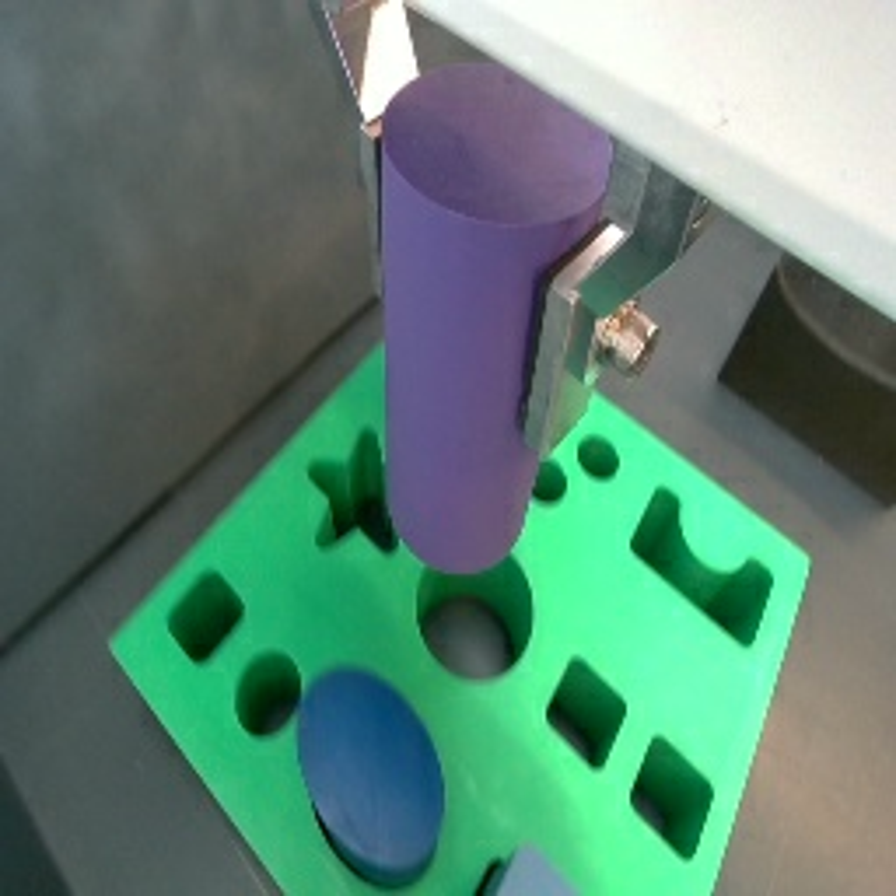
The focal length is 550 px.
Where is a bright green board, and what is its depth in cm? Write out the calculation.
Position in the image: (649, 614)
Opposite edges: (160, 588), (764, 710)
Apparent size = √((764 - 160)² + (710 - 588)²) = 616 px
Actual size ≈ 26.3 cm
Depth = focal length · actual size / apparent size = 550 · 26.3 / 616 = 23.5 cm
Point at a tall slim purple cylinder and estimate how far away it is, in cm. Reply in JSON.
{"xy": [488, 180], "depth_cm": 12.9}
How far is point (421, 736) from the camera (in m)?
0.166
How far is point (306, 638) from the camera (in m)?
0.233
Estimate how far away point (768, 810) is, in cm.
25.9
